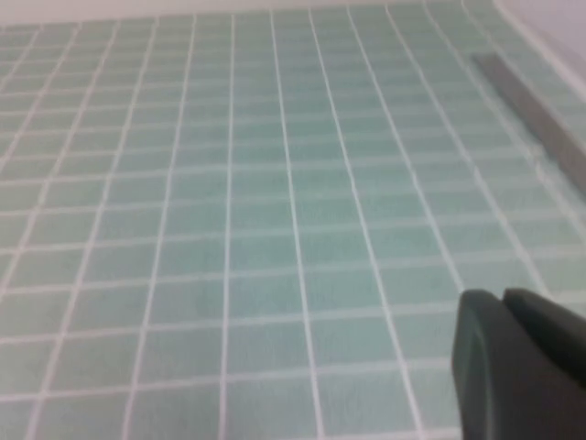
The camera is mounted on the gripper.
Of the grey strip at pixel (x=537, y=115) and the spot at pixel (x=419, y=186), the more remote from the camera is the grey strip at pixel (x=537, y=115).
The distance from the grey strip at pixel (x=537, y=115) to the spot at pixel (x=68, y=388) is 18.3 in.
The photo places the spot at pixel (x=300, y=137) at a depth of 20.6 in.
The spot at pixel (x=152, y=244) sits 16.3 in from the camera.
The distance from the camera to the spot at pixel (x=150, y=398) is 12.3 in.
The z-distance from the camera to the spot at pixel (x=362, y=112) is 21.8 in.
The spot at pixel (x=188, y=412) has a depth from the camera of 12.0 in.
